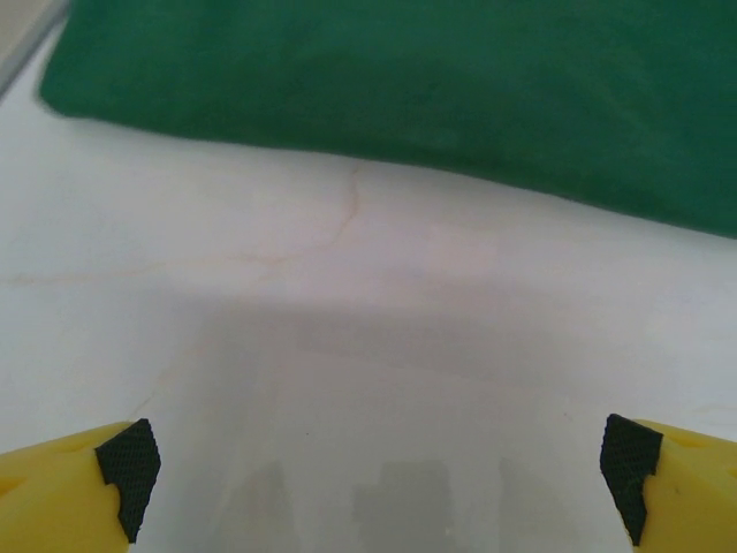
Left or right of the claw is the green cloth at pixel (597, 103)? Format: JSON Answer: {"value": "right"}
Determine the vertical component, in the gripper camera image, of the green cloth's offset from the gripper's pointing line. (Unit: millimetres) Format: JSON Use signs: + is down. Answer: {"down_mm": -57}
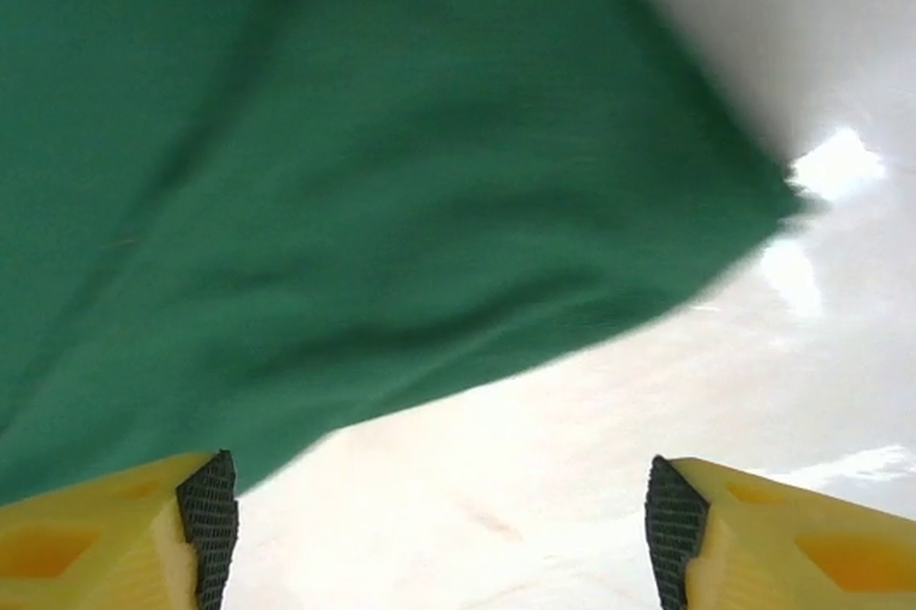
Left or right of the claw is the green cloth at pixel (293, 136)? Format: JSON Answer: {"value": "left"}
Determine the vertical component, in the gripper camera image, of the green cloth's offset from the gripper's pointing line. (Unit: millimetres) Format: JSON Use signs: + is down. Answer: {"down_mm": -26}
